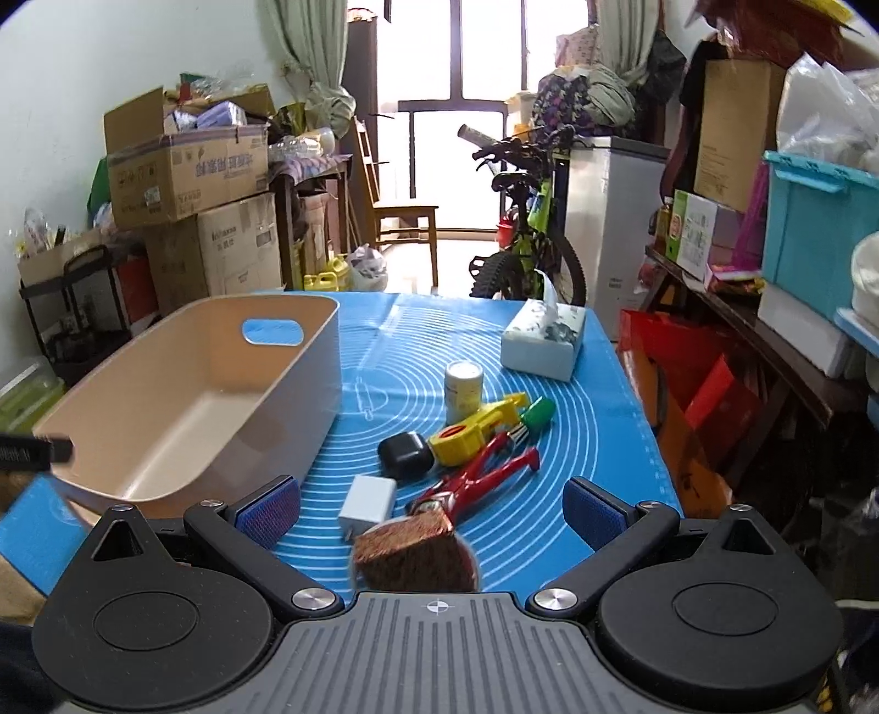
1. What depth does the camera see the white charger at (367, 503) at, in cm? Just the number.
29.1
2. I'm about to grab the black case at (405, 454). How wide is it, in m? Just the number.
0.045
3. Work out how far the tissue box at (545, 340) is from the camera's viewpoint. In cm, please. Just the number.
46.1
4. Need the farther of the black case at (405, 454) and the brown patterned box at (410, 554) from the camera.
black case
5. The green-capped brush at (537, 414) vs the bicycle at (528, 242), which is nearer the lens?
green-capped brush
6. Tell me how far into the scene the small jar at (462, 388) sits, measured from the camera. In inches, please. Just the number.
14.8
